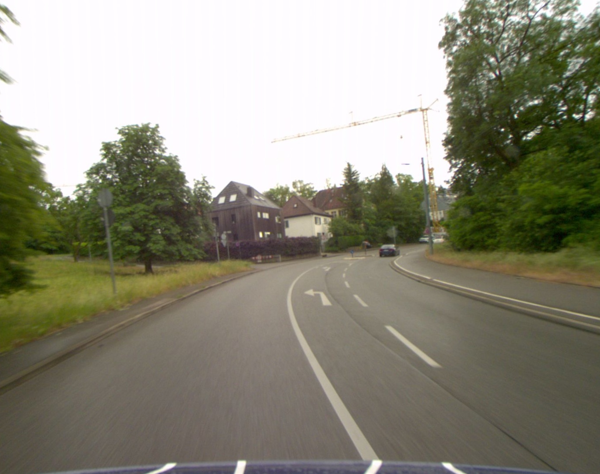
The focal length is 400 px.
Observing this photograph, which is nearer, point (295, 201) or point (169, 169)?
point (169, 169)

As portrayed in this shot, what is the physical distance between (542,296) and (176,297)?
38.0 ft

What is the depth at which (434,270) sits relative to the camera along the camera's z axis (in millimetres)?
24323

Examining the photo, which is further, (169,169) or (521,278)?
(169,169)

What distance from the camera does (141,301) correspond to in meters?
13.2

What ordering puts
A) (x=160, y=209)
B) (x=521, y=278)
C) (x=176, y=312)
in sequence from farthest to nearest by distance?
(x=160, y=209)
(x=521, y=278)
(x=176, y=312)

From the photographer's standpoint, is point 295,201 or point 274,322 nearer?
point 274,322

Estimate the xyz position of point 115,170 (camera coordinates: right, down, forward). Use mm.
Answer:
(-17219, -6128, 35242)

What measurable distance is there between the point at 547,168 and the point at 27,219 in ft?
81.0

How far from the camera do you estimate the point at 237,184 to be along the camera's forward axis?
5845 centimetres

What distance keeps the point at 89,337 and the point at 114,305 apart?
374cm

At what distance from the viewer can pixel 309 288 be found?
17499 mm

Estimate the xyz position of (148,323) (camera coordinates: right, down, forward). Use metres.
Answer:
(-3.89, 2.19, 9.59)

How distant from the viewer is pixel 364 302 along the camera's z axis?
13005mm

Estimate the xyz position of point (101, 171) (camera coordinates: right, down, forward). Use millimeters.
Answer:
(-17814, -5831, 33787)

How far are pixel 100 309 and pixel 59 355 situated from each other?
4338 mm

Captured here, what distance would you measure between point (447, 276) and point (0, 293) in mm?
17997

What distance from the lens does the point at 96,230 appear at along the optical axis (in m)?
33.5

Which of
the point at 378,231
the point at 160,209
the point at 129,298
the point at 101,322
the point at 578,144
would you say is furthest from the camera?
the point at 378,231

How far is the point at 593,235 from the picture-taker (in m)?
20.9

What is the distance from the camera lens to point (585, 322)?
8.76m

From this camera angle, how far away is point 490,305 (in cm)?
1190

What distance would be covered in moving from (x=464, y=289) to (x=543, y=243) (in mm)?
12047
